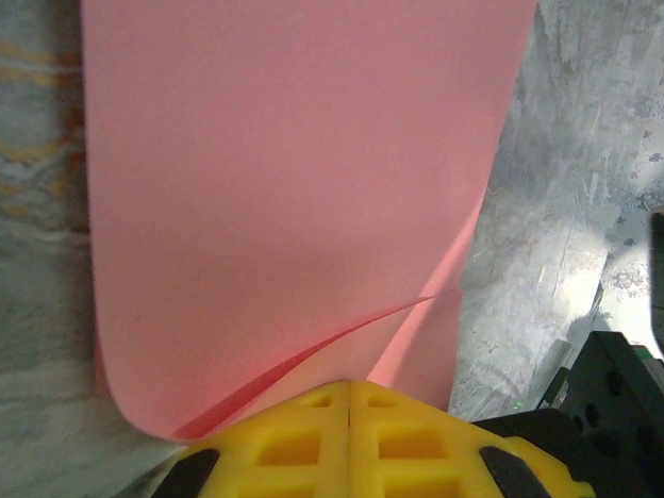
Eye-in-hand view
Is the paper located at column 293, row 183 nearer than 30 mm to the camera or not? no
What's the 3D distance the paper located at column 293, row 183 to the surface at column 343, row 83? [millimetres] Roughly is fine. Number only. 19
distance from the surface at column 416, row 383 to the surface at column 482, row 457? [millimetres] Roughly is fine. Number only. 63
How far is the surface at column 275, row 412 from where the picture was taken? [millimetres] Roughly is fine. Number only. 76
